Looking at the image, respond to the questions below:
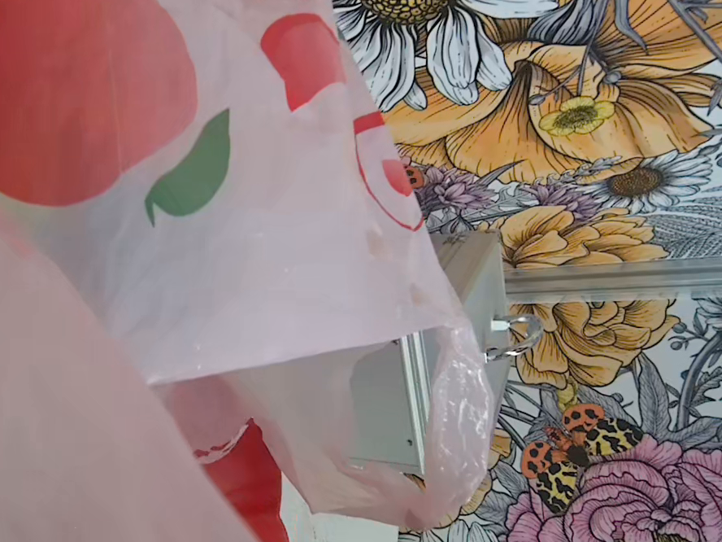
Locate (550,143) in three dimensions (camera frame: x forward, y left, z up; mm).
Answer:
(695, -200, 133)

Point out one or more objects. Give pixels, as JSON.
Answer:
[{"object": "bag", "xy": [55, 156]}]

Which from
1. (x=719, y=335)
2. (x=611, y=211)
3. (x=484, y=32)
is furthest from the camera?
(x=719, y=335)

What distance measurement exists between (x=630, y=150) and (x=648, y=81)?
0.100 metres

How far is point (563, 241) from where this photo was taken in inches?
34.84

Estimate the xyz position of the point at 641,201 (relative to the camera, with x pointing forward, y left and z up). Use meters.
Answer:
(0.788, -0.329, 0.079)

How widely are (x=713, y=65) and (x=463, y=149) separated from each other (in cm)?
22.8

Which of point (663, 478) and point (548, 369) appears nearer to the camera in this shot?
point (663, 478)

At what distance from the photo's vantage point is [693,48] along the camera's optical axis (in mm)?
581

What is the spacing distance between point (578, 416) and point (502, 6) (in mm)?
571

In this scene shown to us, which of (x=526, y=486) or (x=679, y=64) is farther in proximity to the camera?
(x=526, y=486)

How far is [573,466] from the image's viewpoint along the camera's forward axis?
859 mm

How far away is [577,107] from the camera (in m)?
0.646

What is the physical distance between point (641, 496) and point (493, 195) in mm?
416

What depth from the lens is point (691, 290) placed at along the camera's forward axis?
902 mm

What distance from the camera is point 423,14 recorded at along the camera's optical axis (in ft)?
1.788

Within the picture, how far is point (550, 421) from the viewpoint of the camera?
893 mm

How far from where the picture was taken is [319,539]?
57.7cm
